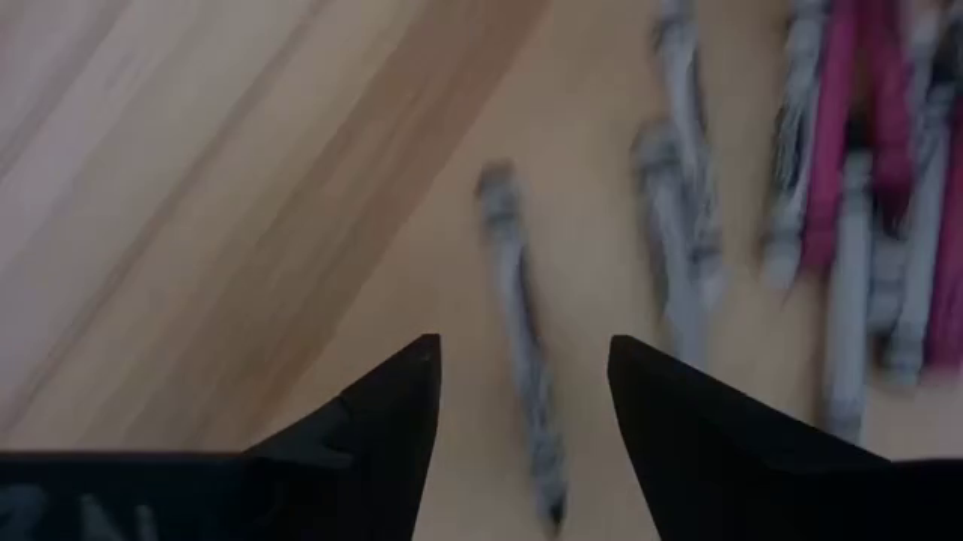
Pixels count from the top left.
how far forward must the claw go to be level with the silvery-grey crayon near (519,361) Roughly 13 millimeters.
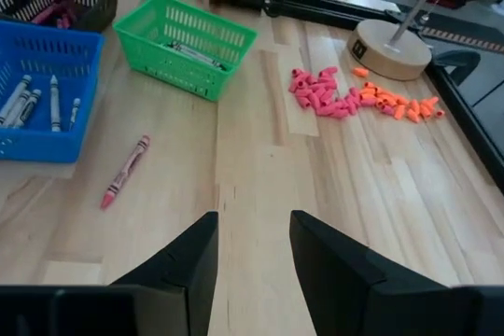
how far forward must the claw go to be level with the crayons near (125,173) Roughly 178 millimeters.
